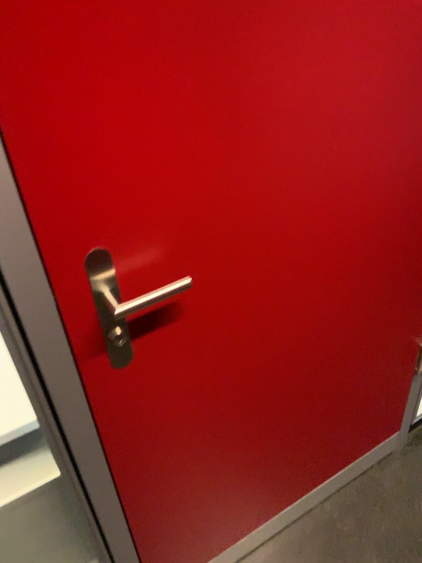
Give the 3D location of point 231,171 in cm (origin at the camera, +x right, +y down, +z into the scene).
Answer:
(3, -16, 74)

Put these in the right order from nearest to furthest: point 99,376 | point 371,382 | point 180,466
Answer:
point 99,376 < point 180,466 < point 371,382

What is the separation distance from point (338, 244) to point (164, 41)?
55 centimetres

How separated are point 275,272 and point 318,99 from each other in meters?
0.32

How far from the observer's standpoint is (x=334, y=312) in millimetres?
1075

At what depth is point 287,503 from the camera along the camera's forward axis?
4.67 feet

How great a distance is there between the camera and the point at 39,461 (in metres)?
1.01

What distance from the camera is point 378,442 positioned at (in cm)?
159

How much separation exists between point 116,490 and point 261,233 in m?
0.60

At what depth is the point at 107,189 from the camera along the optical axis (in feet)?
2.10

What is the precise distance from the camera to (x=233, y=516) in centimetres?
127

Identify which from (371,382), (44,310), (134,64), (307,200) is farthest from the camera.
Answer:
(371,382)

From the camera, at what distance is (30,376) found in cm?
72

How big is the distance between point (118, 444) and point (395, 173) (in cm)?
78

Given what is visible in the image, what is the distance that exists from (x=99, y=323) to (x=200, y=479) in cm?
56

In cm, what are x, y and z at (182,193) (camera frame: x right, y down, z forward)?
(-4, -12, 71)

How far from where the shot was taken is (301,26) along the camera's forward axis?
683 mm

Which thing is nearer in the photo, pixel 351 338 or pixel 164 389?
pixel 164 389

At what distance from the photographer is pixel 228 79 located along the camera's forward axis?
66 cm

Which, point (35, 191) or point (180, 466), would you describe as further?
point (180, 466)

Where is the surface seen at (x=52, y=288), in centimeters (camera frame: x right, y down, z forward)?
(-22, 2, 67)

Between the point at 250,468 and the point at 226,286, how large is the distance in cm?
59
